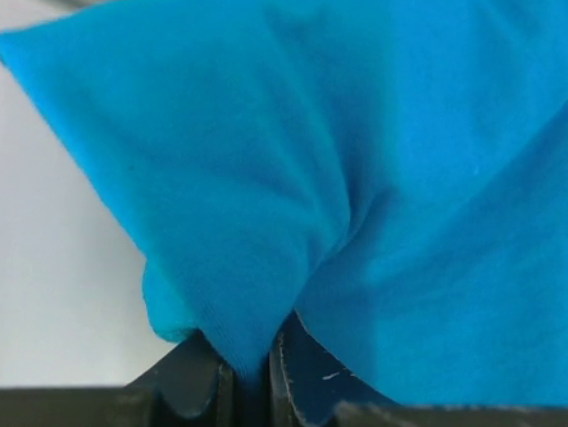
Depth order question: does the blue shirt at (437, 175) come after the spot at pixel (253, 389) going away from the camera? yes
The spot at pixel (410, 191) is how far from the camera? 16.7cm
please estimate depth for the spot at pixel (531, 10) 18.0cm
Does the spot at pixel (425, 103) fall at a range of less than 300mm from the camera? yes
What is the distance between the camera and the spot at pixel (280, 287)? 11.5cm
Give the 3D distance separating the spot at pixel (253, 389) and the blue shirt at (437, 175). 10.8cm
